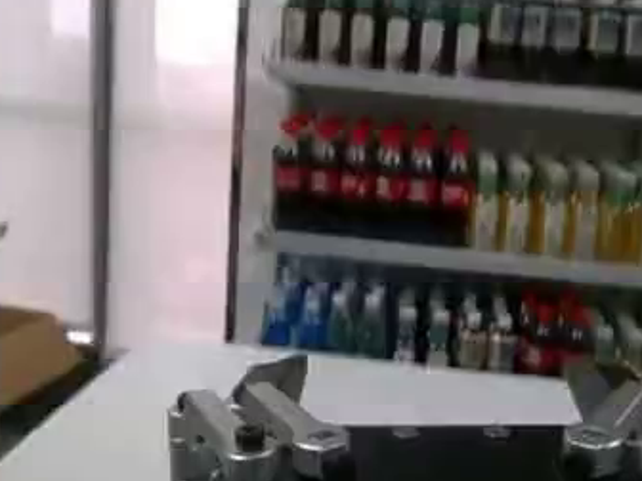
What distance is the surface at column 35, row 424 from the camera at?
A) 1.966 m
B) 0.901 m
A
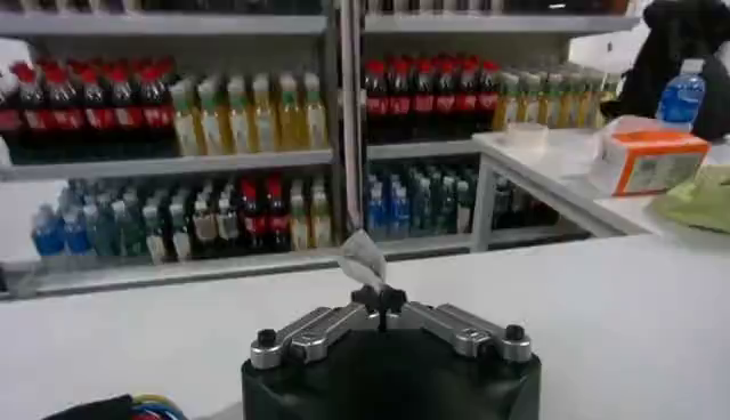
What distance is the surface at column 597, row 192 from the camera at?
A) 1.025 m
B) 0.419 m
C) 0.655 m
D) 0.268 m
C
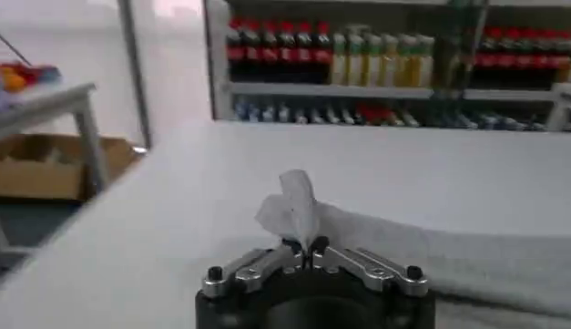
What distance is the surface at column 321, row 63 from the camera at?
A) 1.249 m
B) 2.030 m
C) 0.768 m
A
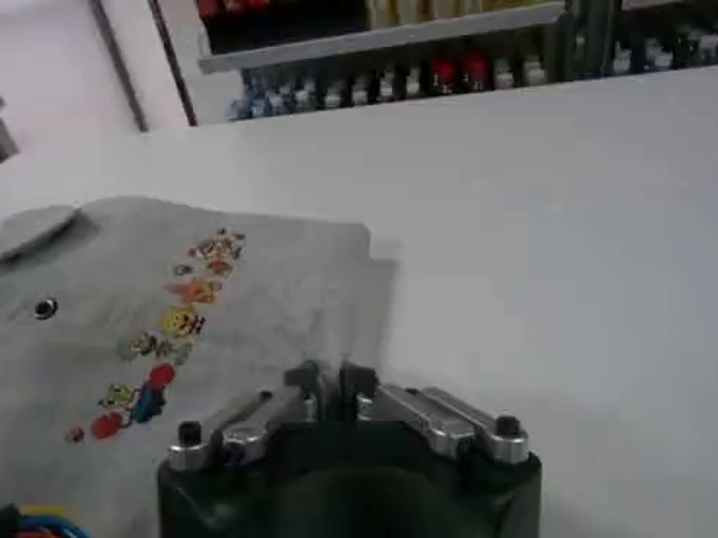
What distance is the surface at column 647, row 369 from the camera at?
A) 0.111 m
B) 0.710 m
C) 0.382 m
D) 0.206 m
D
